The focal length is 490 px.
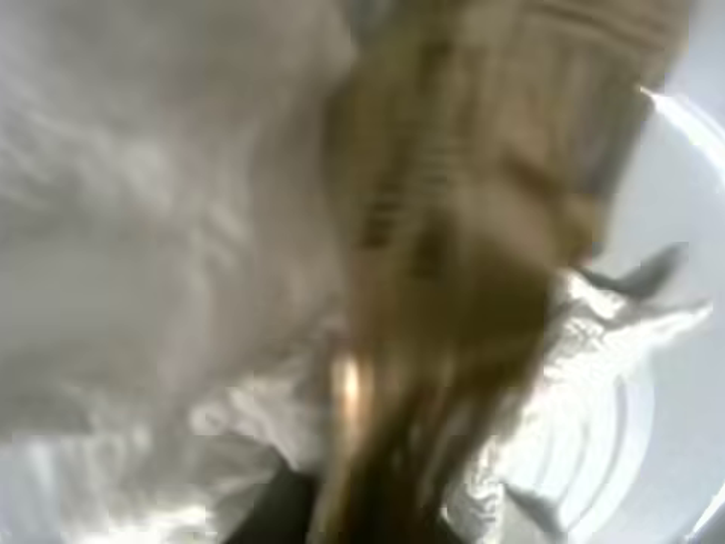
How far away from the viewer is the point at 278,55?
0.070 meters

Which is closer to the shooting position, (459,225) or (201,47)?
(201,47)

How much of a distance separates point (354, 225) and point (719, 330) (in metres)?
0.065

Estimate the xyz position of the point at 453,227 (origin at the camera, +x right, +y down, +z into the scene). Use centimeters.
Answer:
(1.6, -0.8, 8.8)

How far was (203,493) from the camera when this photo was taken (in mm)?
102

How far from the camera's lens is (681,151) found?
3.12 inches

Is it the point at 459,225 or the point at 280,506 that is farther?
the point at 459,225

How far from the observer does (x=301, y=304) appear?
0.293 feet

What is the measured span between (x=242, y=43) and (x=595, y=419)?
0.293ft

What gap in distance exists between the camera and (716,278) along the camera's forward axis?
0.266ft

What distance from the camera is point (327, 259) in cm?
8.8

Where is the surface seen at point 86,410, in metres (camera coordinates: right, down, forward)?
(-0.053, 0.027, 0.092)

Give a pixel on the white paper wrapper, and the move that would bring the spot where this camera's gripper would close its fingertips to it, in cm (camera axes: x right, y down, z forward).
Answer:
(111, 272), offset (-3.9, -3.4, -1.4)

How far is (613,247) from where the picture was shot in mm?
82

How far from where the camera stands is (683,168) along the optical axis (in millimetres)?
80

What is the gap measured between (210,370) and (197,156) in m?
0.040

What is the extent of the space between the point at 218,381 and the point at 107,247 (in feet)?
0.104
